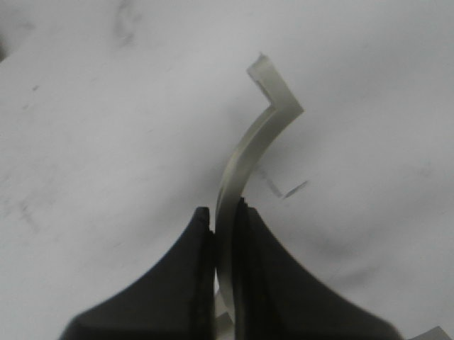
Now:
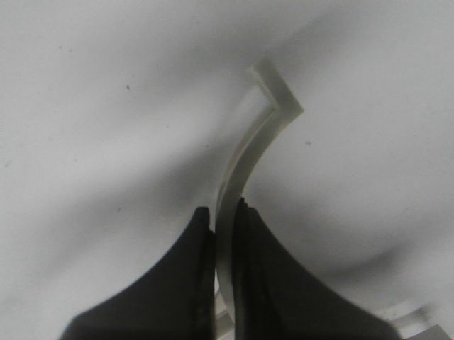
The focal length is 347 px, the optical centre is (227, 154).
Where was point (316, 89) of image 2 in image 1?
[362, 15]
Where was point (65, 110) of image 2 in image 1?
[201, 39]
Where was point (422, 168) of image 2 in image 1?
[439, 64]
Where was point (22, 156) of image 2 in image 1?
[173, 69]
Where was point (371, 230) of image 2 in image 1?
[408, 109]
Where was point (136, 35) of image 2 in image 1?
out of view
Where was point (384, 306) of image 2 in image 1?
[423, 166]
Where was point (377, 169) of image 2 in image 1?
[408, 66]
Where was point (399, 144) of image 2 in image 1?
[421, 48]
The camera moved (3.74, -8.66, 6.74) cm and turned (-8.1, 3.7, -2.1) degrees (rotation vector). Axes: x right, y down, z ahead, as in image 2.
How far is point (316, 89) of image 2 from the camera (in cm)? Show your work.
Match in image 1: (362, 15)
Lens distortion: small
With the camera's turn undone = (362, 15) rotated by (8.1, -3.7, 2.1) degrees = (351, -36)
Parallax in y = -36 - 89 = -125 px
Pixels from centre = -36 - 154 = -190 px
Depth = (focal length · move down - pixels from centre · move ahead) / parallax = (347 · (-8.66) - (-190) · 6.74) / (-125) = (-3005.02 - (-1280.6)) / (-125) = -1724.42 / (-125) = 13.8 cm
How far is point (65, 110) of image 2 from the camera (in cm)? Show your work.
Match in image 1: (201, 39)
Lens distortion: small
With the camera's turn undone = (201, 39) rotated by (8.1, -3.7, 2.1) degrees = (181, -21)
Parallax in y = -21 - 110 = -131 px
Pixels from centre = -21 - 154 = -175 px
Depth = (focal length · move down - pixels from centre · move ahead) / parallax = (347 · (-8.66) - (-175) · 6.74) / (-131) = (-3005.02 - (-1179.5)) / (-131) = -1825.52 / (-131) = 13.9 cm
